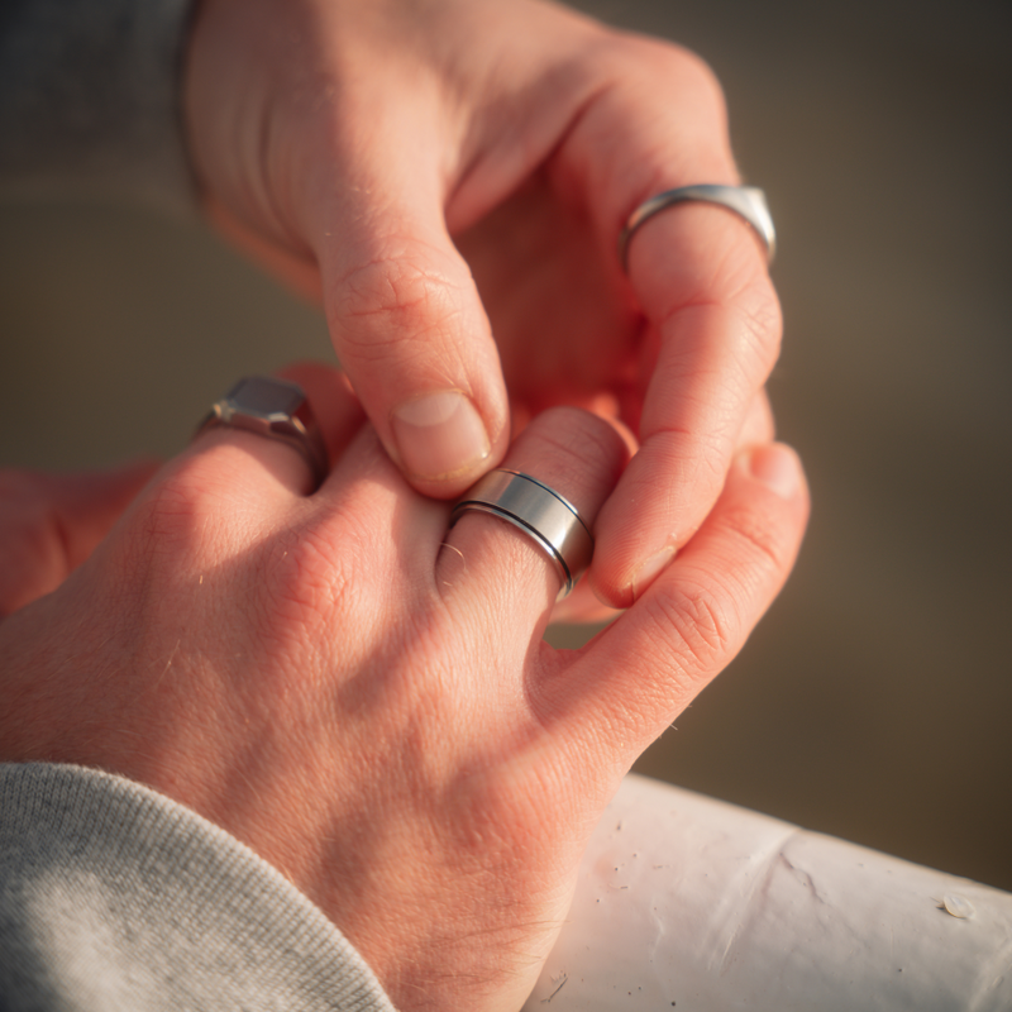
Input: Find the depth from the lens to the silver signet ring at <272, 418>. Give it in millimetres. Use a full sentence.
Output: The scene depth at the silver signet ring at <272, 418> is 169 millimeters.
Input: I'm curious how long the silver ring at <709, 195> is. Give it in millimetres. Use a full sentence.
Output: The longest measurement of the silver ring at <709, 195> is around 22 millimeters.
